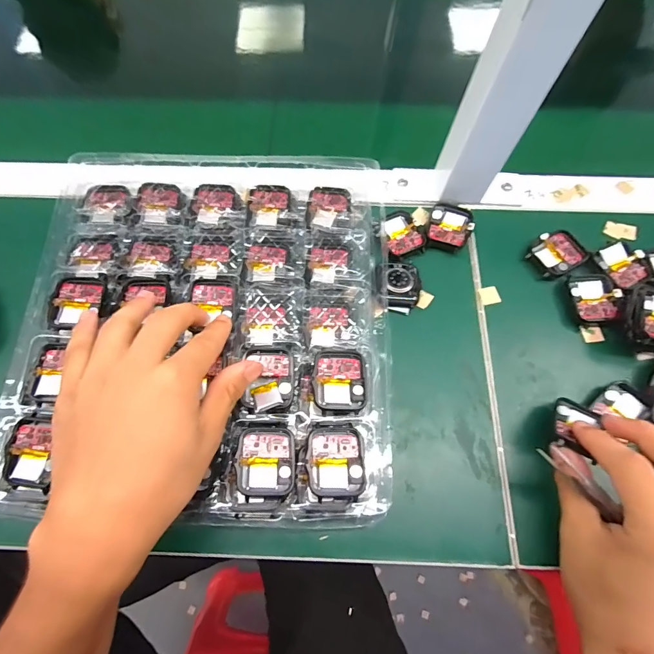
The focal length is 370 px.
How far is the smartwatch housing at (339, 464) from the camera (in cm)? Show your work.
Endpoints: (337, 427), (337, 500)
Real span ≈ 4.8 cm
Span in pixels = 500 − 427 = 73 px
Depth = focal length × real span ÷ span in pixels = 370 × 4.8 ÷ 73 = 24.3 cm
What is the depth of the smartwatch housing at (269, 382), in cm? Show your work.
Endpoints: (267, 347), (267, 413)
Real span ≈ 4.6 cm
Span in pixels = 413 − 347 = 66 px
Depth = focal length × real span ÷ span in pixels = 370 × 4.6 ÷ 66 = 25.8 cm
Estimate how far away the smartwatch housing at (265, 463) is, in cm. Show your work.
Endpoints: (265, 428), (265, 498)
Real span ≈ 4.6 cm
Span in pixels = 498 − 428 = 70 px
Depth = focal length × real span ÷ span in pixels = 370 × 4.6 ÷ 70 = 24.3 cm
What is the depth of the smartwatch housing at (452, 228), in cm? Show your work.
Endpoints: (427, 222), (472, 233)
Real span ≈ 4.1 cm
Span in pixels = √((472 − 427)² + (233 − 222)²) = 46 px
Depth = focal length × real span ÷ span in pixels = 370 × 4.1 ÷ 46 = 33.0 cm
